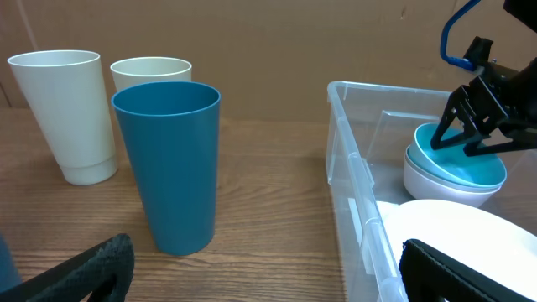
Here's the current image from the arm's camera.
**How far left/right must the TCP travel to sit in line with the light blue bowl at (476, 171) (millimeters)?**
289 to the right

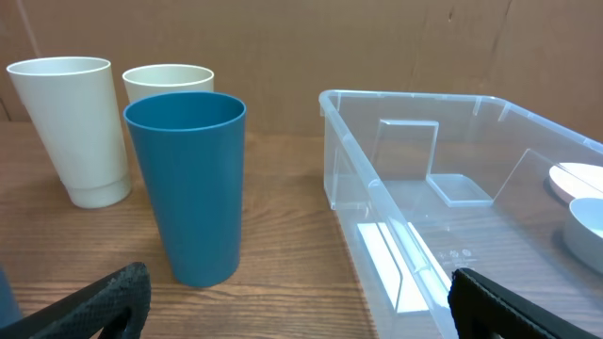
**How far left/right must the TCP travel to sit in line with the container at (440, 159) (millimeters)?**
206 to the right

